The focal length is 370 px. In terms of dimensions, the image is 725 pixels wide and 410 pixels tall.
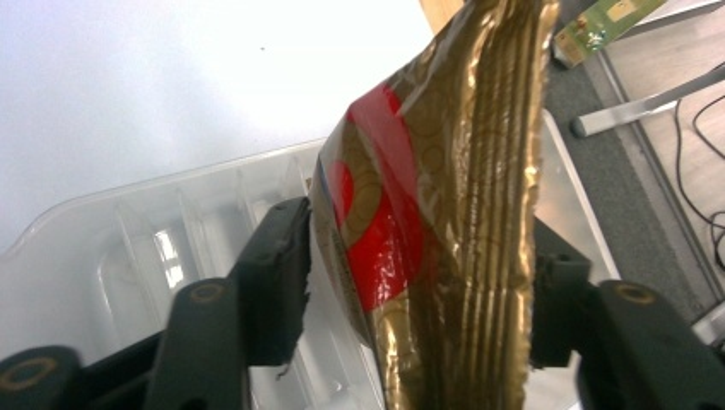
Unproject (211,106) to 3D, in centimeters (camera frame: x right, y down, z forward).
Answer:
(-9.1, -5.9, 22.4)

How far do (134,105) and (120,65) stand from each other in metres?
0.025

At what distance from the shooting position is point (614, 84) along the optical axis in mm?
1285

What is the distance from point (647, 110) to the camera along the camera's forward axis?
124.5 centimetres

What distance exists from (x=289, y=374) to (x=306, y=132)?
0.476ft

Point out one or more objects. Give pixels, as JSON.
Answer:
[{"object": "clear plastic container", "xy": [129, 257]}]

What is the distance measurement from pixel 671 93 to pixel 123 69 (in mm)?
1552

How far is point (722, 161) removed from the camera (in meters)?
1.396

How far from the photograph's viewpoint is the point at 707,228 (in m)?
1.299

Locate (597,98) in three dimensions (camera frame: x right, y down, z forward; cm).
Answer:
(79.6, -35.9, 124.6)

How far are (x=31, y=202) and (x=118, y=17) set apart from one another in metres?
0.116

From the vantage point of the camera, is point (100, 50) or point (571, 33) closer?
point (100, 50)

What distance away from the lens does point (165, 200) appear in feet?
0.660

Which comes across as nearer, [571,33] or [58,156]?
[58,156]

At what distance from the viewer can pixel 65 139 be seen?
7.74 inches

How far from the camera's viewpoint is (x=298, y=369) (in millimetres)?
207

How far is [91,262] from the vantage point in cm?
18.9

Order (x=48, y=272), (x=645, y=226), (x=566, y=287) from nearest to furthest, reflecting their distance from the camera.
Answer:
(x=566, y=287) < (x=48, y=272) < (x=645, y=226)
